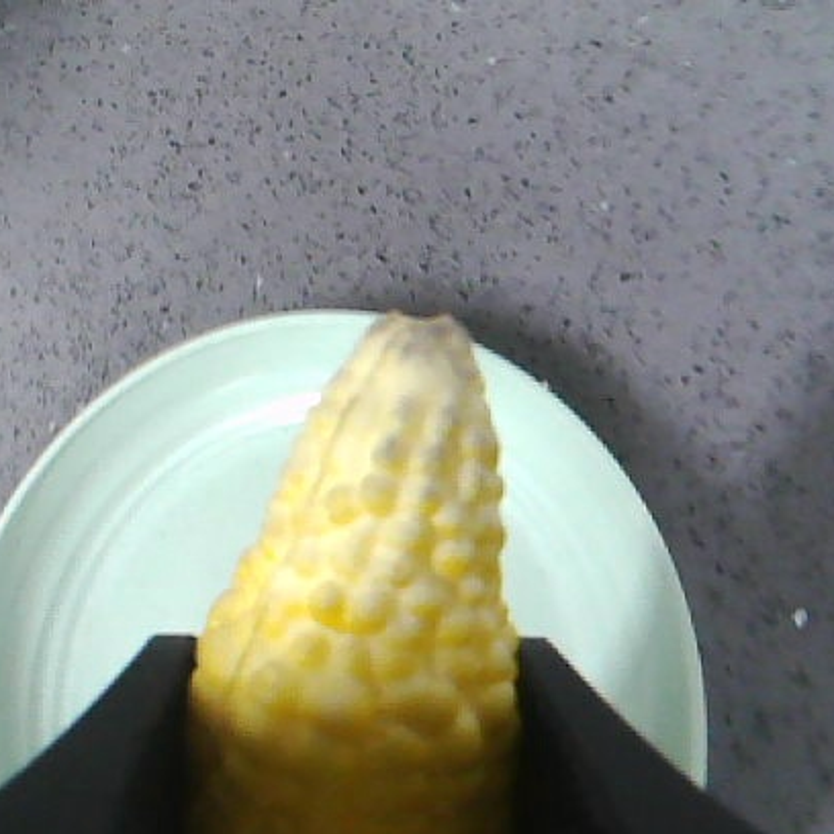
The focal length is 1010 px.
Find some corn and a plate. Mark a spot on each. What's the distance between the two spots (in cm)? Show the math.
Corn: pixel (356, 710), depth ~ 9.4 cm
Plate: pixel (123, 532), depth ~ 29.4 cm
Offset in the image plane ~ 6.7 cm
Depth offset = 29.4 - 9.4 = 20.0 cm
Straight-line distance = sqrt(offset in the image plane**2 + depth offset**2) = sqrt(6.7**2 + 20.0**2) = 21.1 cm
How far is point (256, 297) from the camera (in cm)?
31.4
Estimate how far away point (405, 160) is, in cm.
30.9
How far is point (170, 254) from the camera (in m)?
0.329
